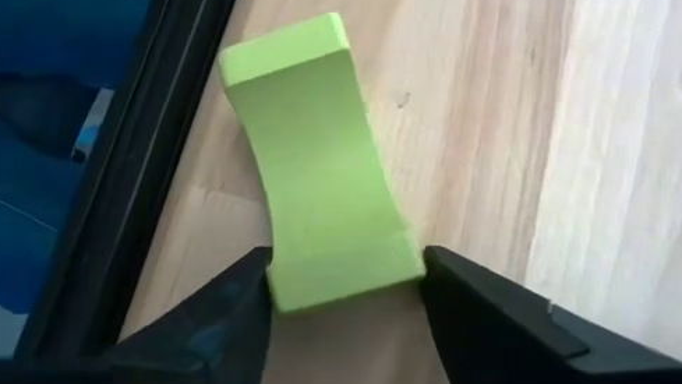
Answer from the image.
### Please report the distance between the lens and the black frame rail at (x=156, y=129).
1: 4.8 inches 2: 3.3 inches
1

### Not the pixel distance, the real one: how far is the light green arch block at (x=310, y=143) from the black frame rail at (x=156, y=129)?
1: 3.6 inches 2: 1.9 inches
2

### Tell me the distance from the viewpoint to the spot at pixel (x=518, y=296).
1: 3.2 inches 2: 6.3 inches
1

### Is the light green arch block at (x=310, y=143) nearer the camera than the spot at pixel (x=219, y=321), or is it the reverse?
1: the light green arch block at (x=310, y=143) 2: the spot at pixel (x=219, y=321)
2

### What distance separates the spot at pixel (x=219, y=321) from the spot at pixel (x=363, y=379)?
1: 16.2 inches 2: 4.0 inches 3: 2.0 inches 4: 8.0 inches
3

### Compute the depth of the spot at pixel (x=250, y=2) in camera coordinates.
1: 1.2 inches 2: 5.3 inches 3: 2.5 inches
2

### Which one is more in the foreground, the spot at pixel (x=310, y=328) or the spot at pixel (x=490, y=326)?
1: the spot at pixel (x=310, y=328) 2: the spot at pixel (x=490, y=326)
2

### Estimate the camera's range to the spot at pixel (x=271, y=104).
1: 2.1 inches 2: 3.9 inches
2

